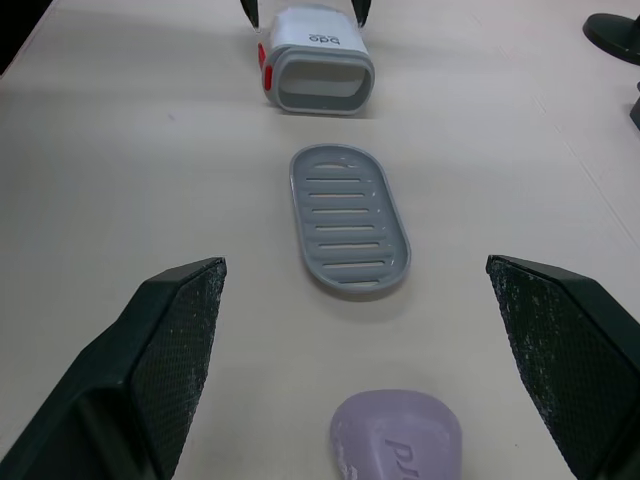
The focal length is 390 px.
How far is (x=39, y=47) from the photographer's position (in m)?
0.278

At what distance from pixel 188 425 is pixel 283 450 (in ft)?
0.217

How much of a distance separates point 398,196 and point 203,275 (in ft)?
0.557

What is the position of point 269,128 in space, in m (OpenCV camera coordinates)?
(-0.036, -0.077, 0.266)

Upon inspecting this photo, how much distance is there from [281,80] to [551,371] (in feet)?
0.753

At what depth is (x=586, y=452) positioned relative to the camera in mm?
66

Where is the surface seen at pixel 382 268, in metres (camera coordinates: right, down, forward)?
(0.030, 0.014, 0.194)

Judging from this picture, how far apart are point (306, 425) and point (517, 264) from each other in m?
0.094

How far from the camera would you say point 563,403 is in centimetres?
7.2

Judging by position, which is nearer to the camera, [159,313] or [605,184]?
[159,313]

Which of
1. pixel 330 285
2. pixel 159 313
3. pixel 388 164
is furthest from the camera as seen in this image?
pixel 388 164

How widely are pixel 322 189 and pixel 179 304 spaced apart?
0.161 m

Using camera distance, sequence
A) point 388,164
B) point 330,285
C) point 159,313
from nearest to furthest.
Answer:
point 159,313, point 330,285, point 388,164

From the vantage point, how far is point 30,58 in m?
0.268

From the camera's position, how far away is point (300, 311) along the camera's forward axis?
0.578 ft

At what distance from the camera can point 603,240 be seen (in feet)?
0.791

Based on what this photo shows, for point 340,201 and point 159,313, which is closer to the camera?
point 159,313

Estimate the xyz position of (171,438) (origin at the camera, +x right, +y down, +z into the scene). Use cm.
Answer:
(-2.6, 3.5, 6.8)

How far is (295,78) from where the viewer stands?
0.253 metres

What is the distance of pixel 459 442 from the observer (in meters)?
0.138

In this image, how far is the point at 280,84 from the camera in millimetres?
255

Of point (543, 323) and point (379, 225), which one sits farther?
point (379, 225)

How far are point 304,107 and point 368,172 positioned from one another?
6.9 cm
